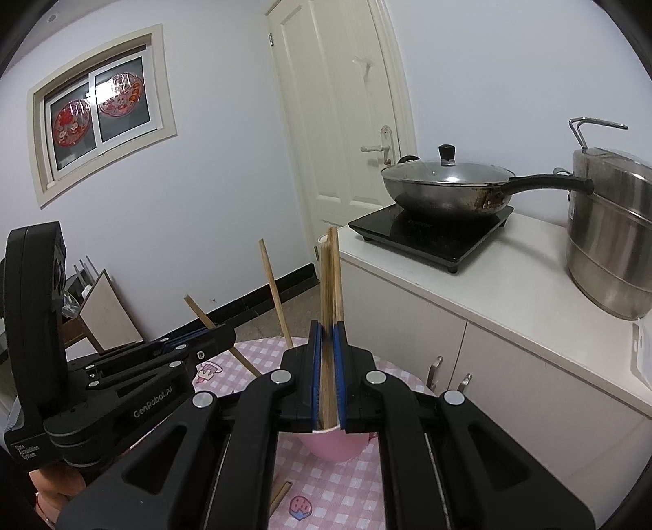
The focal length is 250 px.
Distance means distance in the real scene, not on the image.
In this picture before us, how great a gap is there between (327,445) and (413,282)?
0.288m

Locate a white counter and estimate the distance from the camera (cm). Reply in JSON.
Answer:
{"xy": [509, 294], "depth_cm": 31.5}

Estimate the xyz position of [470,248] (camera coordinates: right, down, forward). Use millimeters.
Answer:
(249, -30, 378)

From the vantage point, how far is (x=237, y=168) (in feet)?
4.551

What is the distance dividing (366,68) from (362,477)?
45.14 inches

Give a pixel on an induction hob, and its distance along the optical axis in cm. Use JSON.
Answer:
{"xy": [432, 232], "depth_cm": 45.0}

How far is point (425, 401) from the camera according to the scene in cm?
7.1

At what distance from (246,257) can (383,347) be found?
50.26 inches

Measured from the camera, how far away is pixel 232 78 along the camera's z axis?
1154 millimetres

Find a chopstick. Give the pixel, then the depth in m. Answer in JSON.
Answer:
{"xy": [328, 285], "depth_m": 0.138}

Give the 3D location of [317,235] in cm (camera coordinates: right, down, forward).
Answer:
(-4.7, -20.3, 167.6)

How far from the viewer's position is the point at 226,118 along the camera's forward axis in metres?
1.240

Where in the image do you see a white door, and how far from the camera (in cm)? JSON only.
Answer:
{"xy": [346, 110], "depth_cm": 95.8}

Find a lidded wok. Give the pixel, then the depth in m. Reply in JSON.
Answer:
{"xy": [448, 184], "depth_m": 0.380}

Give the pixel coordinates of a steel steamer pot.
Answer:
[611,237]

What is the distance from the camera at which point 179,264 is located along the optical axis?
1.378 meters

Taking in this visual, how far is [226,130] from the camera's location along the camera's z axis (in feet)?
4.157

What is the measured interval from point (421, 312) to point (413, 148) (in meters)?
0.643

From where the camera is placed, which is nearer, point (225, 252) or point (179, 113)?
point (179, 113)

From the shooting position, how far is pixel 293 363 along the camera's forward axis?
9.0cm

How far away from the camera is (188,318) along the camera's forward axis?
59.27 inches

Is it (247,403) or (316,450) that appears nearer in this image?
(247,403)
